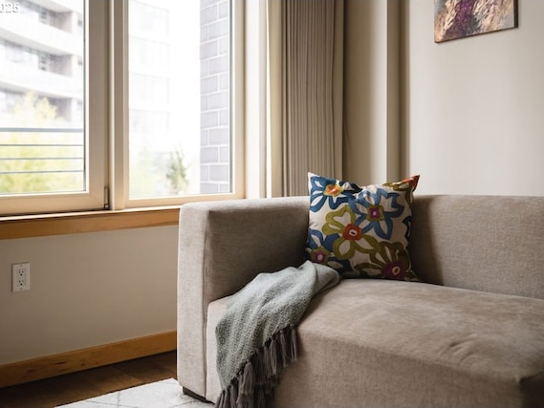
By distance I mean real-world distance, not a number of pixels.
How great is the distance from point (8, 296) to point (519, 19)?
8.07 ft

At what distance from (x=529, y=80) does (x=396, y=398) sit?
1.80 m

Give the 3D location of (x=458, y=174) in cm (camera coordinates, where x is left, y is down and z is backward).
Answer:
(-90, -14, -323)

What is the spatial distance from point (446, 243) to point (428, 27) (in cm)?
135

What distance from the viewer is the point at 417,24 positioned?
339 centimetres

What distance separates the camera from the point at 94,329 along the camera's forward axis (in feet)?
9.61

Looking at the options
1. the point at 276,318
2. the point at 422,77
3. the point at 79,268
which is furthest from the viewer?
the point at 422,77

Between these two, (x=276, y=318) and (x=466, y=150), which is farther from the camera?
(x=466, y=150)

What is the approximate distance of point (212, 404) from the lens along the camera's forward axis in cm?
241

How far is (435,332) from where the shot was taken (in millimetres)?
1711

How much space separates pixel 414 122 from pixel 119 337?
5.87 feet

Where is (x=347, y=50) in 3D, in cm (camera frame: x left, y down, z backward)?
(-42, -85, -368)

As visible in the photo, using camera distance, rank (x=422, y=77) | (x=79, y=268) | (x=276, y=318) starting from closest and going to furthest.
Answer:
(x=276, y=318), (x=79, y=268), (x=422, y=77)

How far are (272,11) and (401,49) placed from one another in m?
0.70

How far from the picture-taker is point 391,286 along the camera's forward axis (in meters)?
2.24

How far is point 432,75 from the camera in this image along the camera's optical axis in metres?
3.33

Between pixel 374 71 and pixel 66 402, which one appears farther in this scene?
pixel 374 71

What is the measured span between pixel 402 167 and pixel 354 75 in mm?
572

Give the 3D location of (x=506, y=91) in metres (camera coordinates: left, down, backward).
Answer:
(-1.06, -0.51, -3.01)

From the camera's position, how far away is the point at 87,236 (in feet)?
9.46

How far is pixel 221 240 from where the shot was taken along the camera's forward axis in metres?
2.36

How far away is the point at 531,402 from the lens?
145 cm

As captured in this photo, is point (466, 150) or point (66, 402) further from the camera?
point (466, 150)
